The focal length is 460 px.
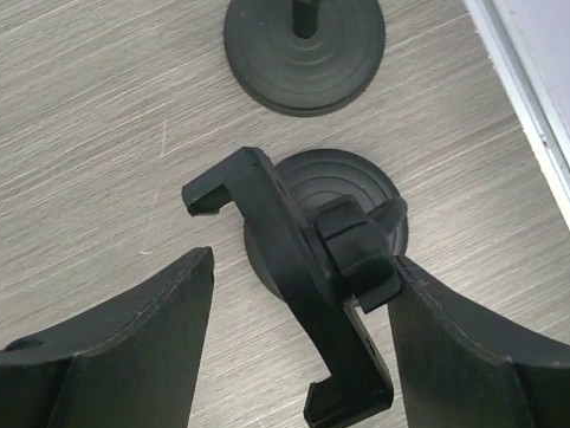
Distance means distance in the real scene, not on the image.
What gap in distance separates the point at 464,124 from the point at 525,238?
0.092m

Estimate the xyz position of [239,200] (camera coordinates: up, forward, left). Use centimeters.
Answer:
(0.4, 11.9, 1.2)

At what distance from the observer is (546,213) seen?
323 millimetres

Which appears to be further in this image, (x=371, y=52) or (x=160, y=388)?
(x=371, y=52)

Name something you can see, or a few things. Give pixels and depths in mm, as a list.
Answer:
- phone stand (274, 232): 117 mm

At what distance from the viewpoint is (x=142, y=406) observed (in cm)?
8.7

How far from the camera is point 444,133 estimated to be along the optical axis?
0.325 meters

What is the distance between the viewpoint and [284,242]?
0.381ft

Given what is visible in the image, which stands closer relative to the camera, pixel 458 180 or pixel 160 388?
pixel 160 388

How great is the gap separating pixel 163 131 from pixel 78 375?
28.3cm

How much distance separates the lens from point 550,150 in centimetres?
32.3

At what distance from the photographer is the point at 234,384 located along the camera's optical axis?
0.324 metres

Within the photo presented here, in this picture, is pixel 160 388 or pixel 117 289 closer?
pixel 160 388

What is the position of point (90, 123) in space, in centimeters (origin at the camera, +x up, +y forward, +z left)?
(6.4, 32.9, 13.6)

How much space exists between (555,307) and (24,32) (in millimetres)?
426

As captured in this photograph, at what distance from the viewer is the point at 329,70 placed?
0.310 m

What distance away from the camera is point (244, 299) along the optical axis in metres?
0.325

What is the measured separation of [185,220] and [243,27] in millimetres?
138
